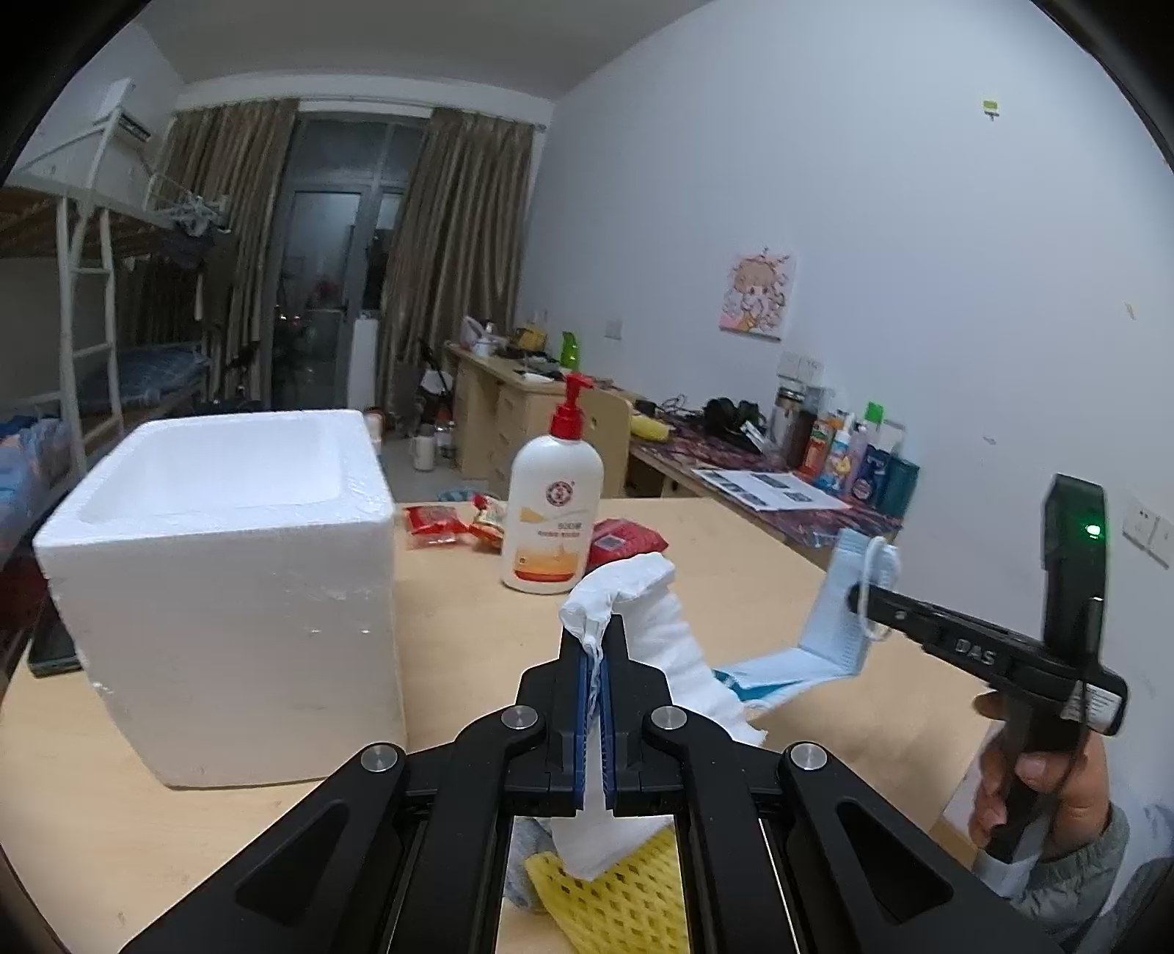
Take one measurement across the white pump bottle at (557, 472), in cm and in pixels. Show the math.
Real size ≈ 19.8 cm
Endpoints: (541, 593), (571, 372)
Size in the image = √((571 − 541)² + (593 − 372)²) = 223 px
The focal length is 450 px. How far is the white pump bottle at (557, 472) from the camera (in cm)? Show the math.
Distance = focal length × real size / size in the image = 450 × 19.8 / 223 = 40.0 cm
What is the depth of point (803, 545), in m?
0.671
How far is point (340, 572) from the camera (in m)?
0.153
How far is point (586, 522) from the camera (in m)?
0.401
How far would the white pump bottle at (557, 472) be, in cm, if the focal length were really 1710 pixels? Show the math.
Distance = focal length × real size / size in the image = 1710 × 19.8 / 223 = 151.8 cm
